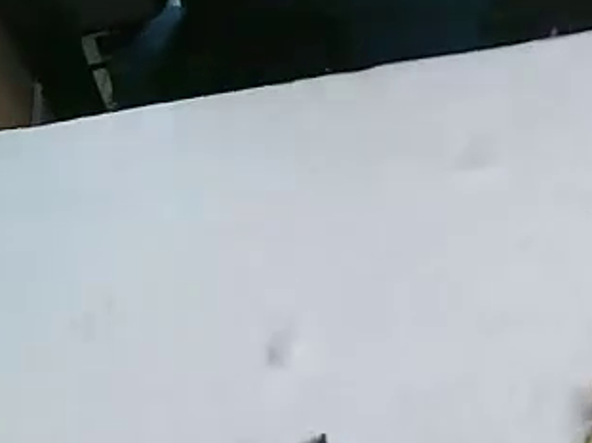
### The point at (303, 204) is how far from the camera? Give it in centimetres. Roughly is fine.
That's 43 centimetres.

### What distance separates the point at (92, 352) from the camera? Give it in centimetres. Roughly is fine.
It's about 36 centimetres away.

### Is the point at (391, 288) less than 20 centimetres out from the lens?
no

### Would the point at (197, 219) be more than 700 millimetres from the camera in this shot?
no

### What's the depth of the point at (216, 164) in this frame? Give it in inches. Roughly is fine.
About 19 inches.

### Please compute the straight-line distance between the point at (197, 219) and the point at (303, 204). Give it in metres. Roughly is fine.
The distance is about 0.05 metres.

